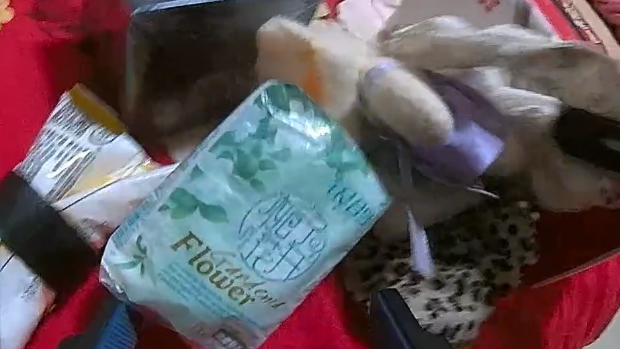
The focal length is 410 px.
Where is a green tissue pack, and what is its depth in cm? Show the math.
Position in the image: (222, 253)
Opposite edges: (157, 317), (343, 128)
Span in the image = √((343 − 157)² + (317 − 128)²) = 265 px
Actual span ≈ 7.4 cm
Depth = focal length × actual span ÷ span in the image = 410 × 7.4 ÷ 265 = 11.4 cm
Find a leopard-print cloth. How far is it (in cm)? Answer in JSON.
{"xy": [483, 247], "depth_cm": 15.1}
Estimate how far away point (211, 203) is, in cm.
10.7
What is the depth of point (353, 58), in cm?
12.2
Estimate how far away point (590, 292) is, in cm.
21.2
